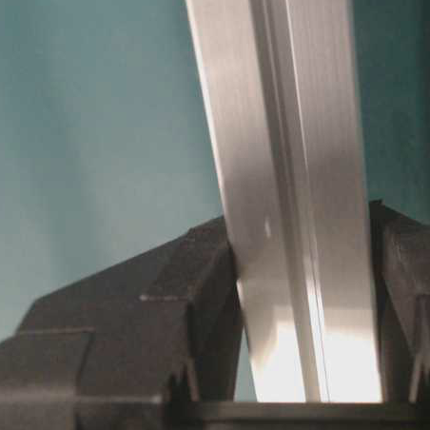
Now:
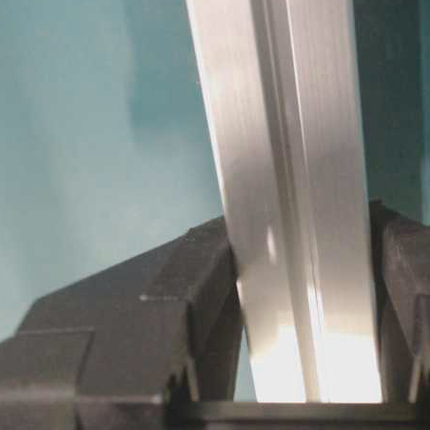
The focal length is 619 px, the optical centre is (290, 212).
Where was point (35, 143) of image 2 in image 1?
[72, 121]
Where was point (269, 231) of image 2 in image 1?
moved
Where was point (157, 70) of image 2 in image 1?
[172, 59]
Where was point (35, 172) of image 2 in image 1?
[72, 145]
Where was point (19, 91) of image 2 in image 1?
[59, 78]
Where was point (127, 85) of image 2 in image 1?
[148, 71]
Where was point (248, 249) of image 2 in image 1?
moved
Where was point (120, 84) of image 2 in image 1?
[142, 70]
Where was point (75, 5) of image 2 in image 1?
[105, 6]
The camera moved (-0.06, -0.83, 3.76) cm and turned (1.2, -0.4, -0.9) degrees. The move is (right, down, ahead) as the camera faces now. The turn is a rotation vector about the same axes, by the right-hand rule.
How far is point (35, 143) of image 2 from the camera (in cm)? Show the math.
Match in image 1: (72, 121)
Lens distortion: small
With the camera's turn undone = (72, 121) rotated by (-1.2, 0.4, 0.9) degrees = (79, 131)
Parallax in x = 79 - 35 = 44 px
Pixels from centre = 79 - 290 = -211 px
Depth = (focal length × move right - pixels from centre × move ahead) / parallax = (619 × (-0.06) - (-211) × 3.76) / 44 = (-37.14 - (-793.36)) / 44 = 756.22 / 44 = 17.2 cm
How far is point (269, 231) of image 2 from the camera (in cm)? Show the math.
Match in image 1: it moved, so can't triangulate
Depth by eye ≈ 12.7 cm
